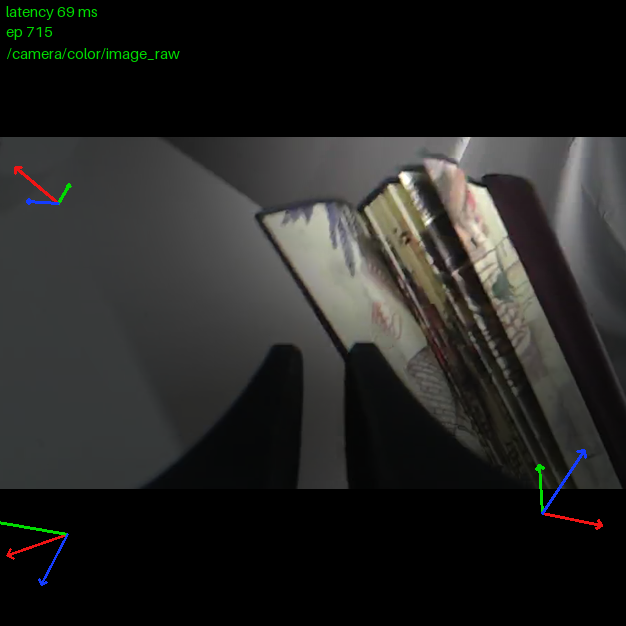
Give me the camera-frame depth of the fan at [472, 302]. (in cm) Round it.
roughly 27cm
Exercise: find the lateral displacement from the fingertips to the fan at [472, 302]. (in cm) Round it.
right: 7cm
